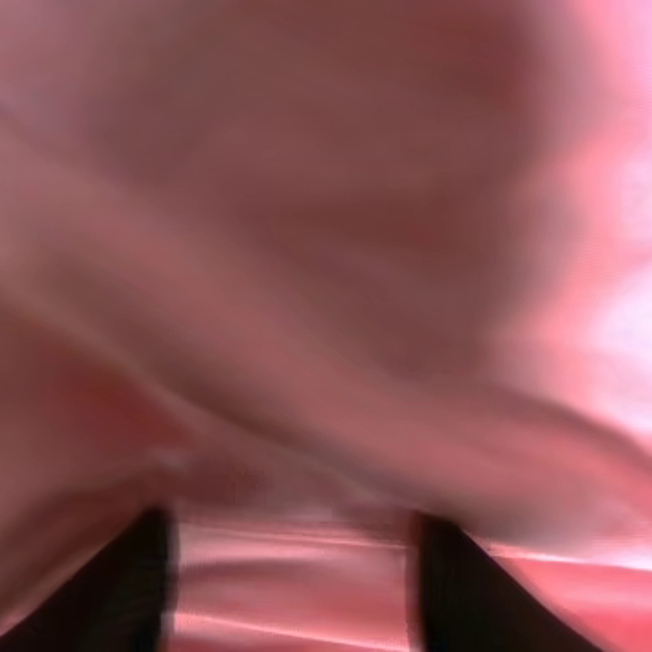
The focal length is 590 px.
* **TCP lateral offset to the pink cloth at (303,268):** 0.5cm to the right
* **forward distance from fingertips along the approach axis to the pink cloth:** 1.2cm
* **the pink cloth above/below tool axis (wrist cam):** 4.1cm up
